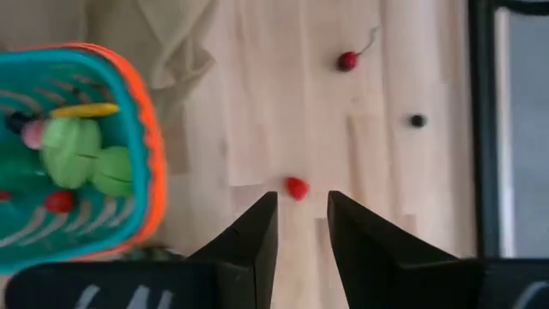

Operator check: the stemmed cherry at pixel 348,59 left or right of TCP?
right
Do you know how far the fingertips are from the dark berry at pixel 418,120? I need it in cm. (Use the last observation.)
25 cm
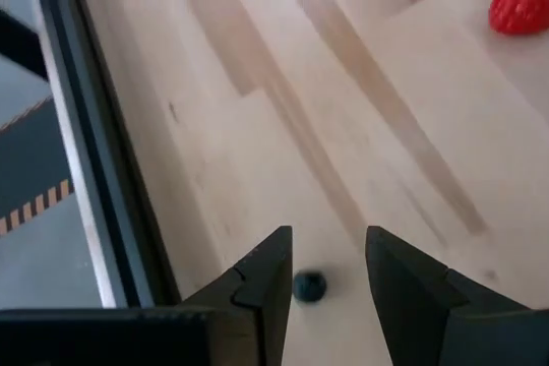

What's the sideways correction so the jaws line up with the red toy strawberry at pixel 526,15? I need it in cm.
right: 8 cm
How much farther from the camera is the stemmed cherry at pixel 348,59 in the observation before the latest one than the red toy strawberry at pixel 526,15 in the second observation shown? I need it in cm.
15 cm
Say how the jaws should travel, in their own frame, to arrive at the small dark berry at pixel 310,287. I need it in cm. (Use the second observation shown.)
left: 1 cm, down: 3 cm and forward: 2 cm
